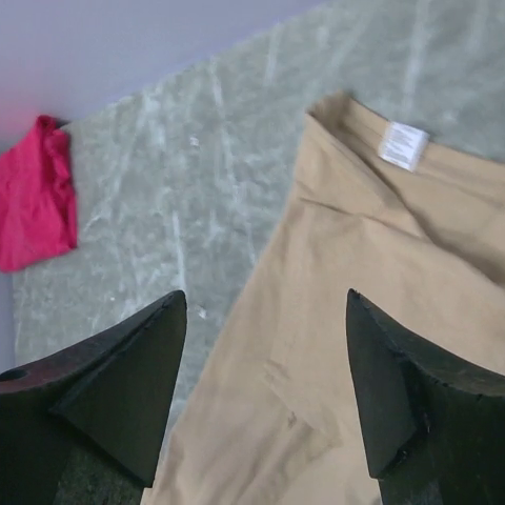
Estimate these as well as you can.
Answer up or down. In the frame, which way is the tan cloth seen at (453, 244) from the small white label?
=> down
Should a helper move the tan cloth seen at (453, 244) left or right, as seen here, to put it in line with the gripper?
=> left
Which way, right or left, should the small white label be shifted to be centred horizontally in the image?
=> left
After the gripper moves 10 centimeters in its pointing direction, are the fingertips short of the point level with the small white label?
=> yes
